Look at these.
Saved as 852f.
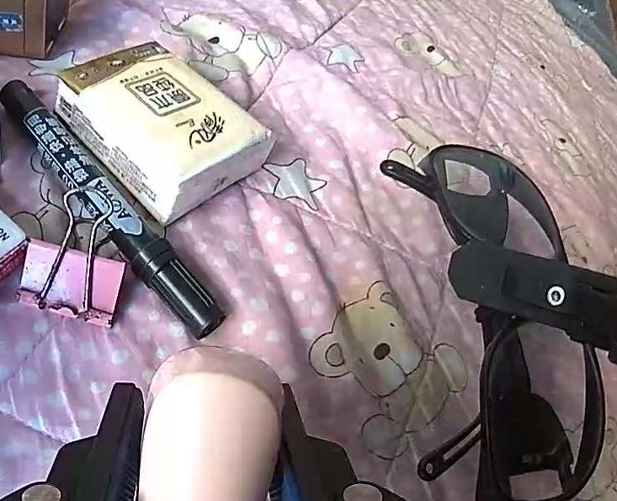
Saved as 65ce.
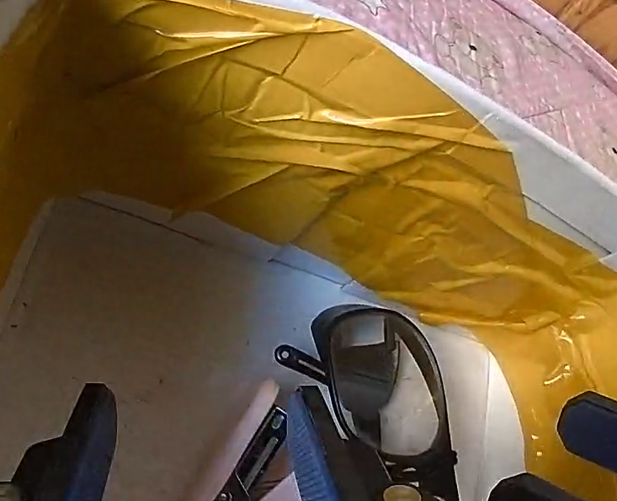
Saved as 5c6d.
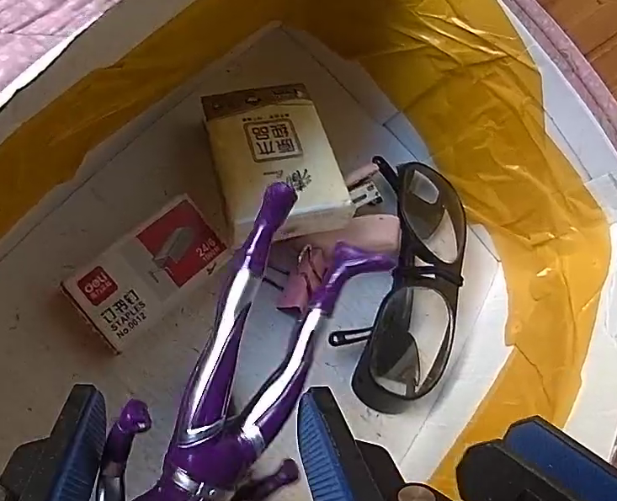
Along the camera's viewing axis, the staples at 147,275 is 20.5 centimeters out.
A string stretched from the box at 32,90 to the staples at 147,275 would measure 10.9 centimeters.
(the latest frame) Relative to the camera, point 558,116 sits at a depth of 24.7 centimeters.
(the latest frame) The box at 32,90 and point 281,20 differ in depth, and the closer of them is the box at 32,90.
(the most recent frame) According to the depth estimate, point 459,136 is 29.5 centimeters from the camera.
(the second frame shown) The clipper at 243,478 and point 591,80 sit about 49.7 centimeters from each other.
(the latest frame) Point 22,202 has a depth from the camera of 16.6 centimeters.
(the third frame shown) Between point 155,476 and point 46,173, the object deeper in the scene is point 155,476.
